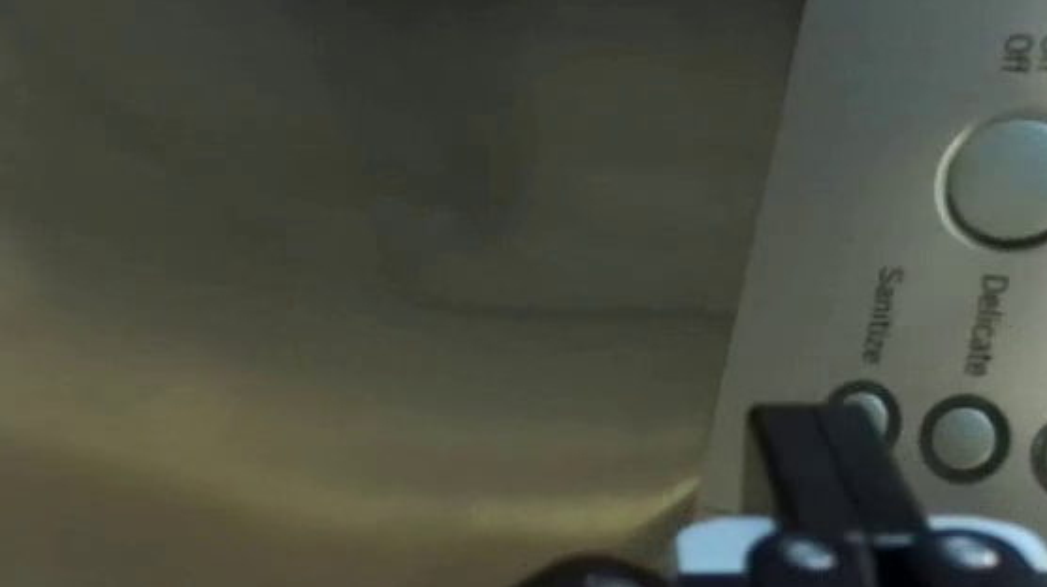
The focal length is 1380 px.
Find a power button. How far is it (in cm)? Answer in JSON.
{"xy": [1015, 179], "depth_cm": 21.5}
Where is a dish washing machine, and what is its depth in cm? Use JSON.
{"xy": [200, 198], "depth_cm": 37.6}
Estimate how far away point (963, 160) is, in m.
0.220
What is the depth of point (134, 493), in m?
0.365
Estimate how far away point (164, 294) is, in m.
0.377
